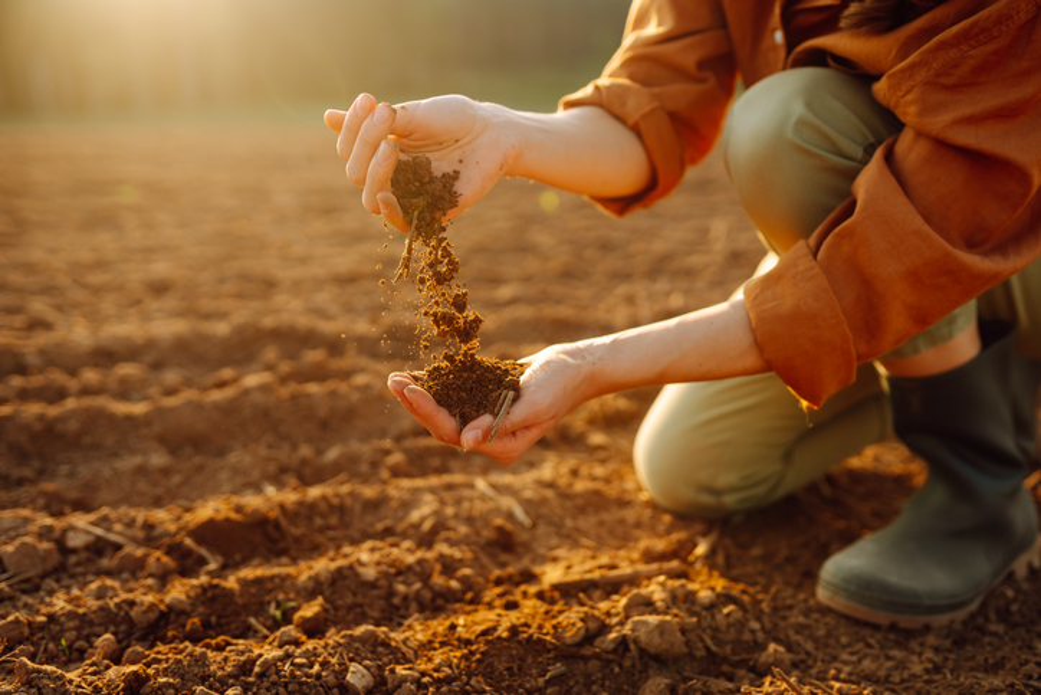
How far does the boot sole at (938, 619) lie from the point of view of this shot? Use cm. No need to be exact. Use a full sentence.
The camera is separated from the boot sole at (938, 619) by 94 cm.
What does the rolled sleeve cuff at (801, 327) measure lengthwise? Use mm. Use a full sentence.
Lengthwise, the rolled sleeve cuff at (801, 327) comes in at around 122 mm.
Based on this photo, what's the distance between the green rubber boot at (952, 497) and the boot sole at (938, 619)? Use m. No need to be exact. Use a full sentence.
A straight line from the green rubber boot at (952, 497) to the boot sole at (938, 619) would be 0.12 m long.
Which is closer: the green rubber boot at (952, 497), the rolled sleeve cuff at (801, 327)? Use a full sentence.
In the depth comparison of the green rubber boot at (952, 497) and the rolled sleeve cuff at (801, 327), the closer one is the rolled sleeve cuff.
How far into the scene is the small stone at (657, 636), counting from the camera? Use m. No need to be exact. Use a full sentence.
Looking through the camera, the small stone at (657, 636) is about 0.87 m away.
